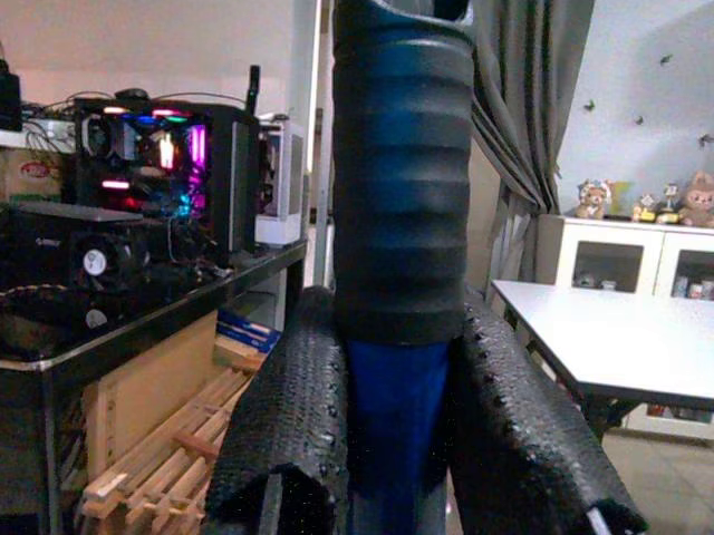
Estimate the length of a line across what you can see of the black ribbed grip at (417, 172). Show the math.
True size ≈ 2.0 cm
Edges: (335, 172), (466, 172)
Size in the image = 466 − 335 = 131 px
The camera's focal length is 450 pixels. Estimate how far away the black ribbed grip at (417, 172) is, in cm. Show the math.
Depth = focal length × true size / size in the image = 450 × 2.0 / 131 = 6.9 cm
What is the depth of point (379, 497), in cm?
7.5
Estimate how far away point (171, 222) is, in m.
1.12
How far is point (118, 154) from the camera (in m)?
1.20
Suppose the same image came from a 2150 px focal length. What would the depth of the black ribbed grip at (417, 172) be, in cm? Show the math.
Depth = focal length × true size / size in the image = 2150 × 2.0 / 131 = 32.8 cm
